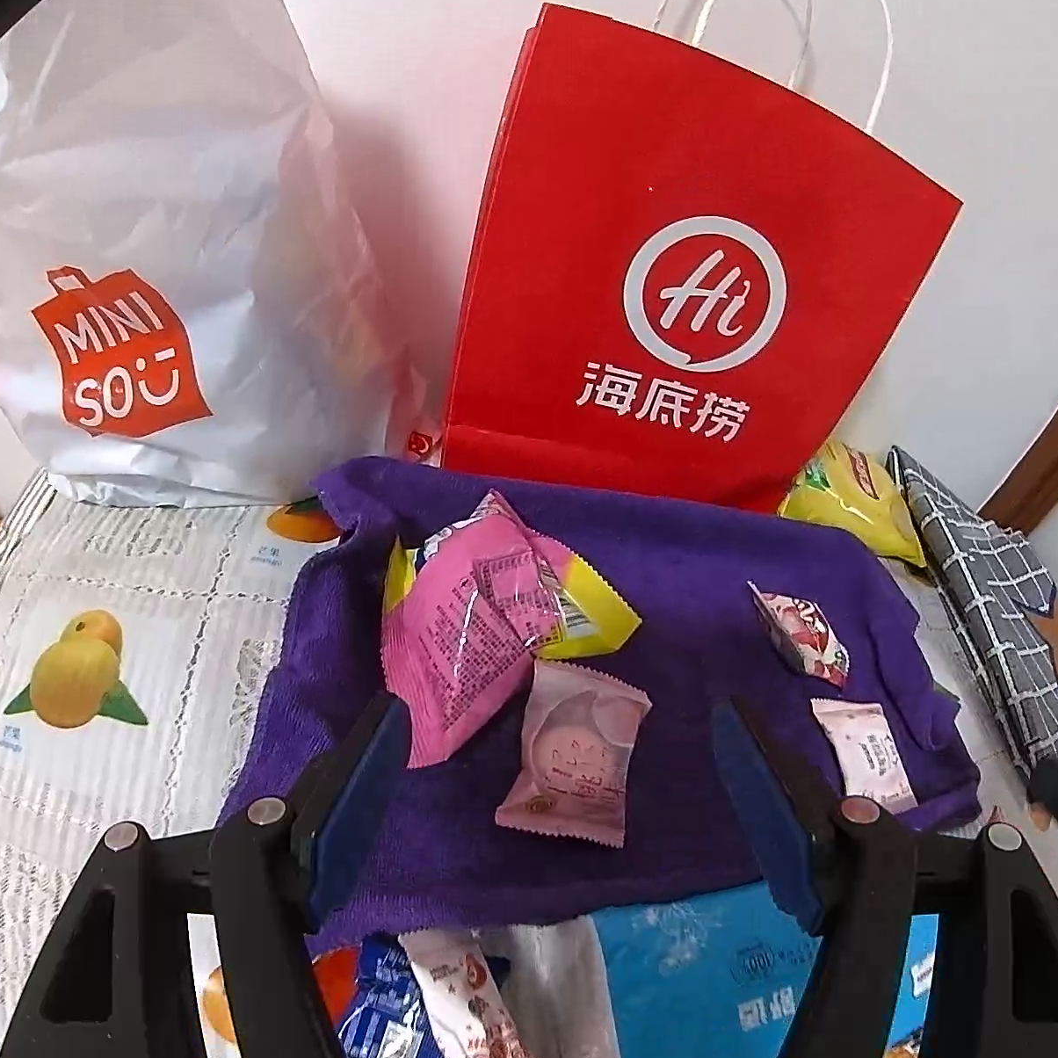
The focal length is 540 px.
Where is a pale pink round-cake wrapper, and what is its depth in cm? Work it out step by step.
Pixel: (573, 766)
Edge pixels: (521, 742), (629, 764)
Size in pixels = √((629 − 521)² + (764 − 742)²) = 110 px
True size ≈ 4.2 cm
Distance from the camera = focal length × true size ÷ size in pixels = 540 × 4.2 ÷ 110 = 20.6 cm
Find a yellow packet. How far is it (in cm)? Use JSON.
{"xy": [590, 612], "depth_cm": 21.1}
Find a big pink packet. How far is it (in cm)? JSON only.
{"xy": [459, 648], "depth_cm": 19.2}
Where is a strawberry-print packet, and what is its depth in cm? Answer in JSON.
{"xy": [806, 643], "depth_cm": 27.0}
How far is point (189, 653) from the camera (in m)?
0.20
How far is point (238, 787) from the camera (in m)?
0.14
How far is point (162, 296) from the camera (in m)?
0.15
